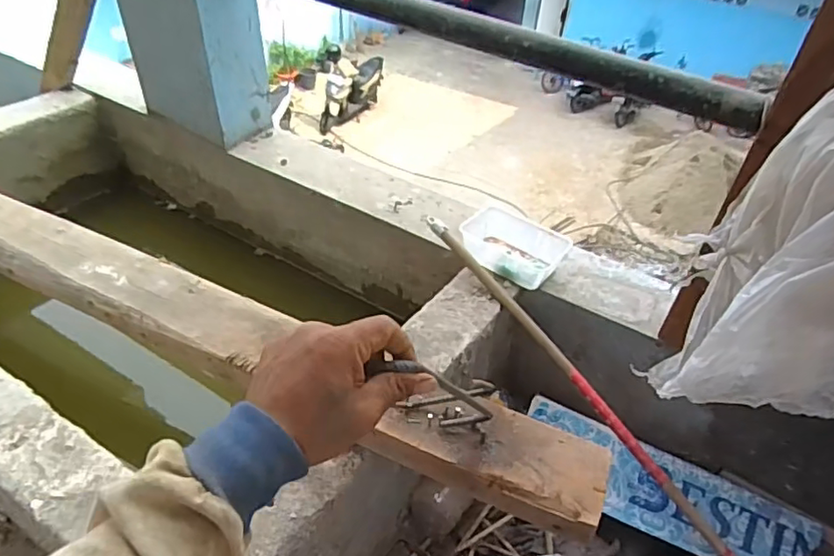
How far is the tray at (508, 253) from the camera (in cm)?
99.5
